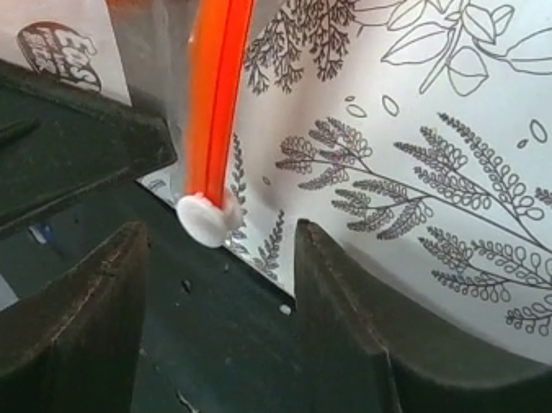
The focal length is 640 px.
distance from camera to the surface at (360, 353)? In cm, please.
About 8.0 cm.
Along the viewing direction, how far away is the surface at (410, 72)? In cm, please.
It's roughly 14.2 cm from the lens.
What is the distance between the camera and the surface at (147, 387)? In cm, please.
Its depth is about 25.8 cm.
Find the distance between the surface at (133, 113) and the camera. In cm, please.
15.5 cm or so.
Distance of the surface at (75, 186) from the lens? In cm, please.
It's about 15.9 cm away.
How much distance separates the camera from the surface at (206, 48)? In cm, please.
Maybe 12.2 cm.
